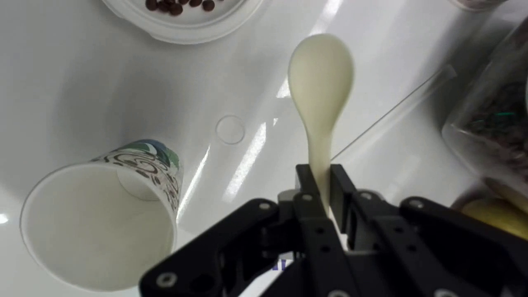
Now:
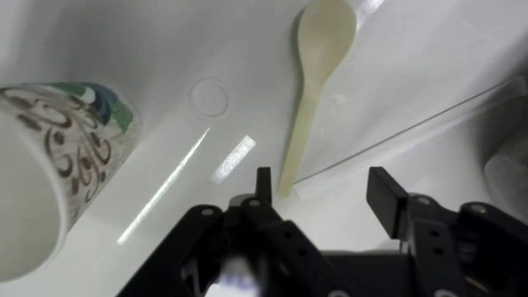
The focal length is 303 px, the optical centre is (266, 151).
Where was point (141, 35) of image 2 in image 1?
[172, 97]
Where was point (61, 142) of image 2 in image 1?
[159, 183]
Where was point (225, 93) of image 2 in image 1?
[241, 124]
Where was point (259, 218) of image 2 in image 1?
on the gripper
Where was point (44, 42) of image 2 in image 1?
[103, 118]
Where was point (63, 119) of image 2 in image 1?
[153, 168]
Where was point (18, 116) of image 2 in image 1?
[136, 171]
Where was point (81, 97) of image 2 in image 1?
[150, 151]
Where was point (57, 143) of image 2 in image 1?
[158, 184]
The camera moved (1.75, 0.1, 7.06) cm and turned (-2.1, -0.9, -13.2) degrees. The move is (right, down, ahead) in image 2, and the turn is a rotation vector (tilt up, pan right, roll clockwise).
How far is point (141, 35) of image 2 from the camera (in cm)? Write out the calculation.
Match in image 1: (172, 97)
Lens distortion: small
Corrected for the turn = (172, 97) rotated by (2.1, 0.9, 13.2) degrees = (192, 66)
Parallax in x = 192 - 141 = 51 px
Pixels from centre = 192 - 266 = -74 px
Depth = (focal length * move right - pixels from centre * move ahead) / parallax = (303 * 1.75 - (-74) * 7.06) / 51 = (530.25 - (-522.44)) / 51 = 1052.69 / 51 = 20.6 cm
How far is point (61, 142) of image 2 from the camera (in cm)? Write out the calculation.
Match in image 1: (159, 183)
Lens distortion: small
Corrected for the turn = (159, 183) rotated by (2.1, 0.9, 13.2) degrees = (161, 147)
Parallax in x = 161 - 61 = 100 px
Pixels from centre = 161 - 266 = -105 px
Depth = (focal length * move right - pixels from centre * move ahead) / parallax = (303 * 1.75 - (-105) * 7.06) / 100 = (530.25 - (-741.3)) / 100 = 1271.55 / 100 = 12.7 cm
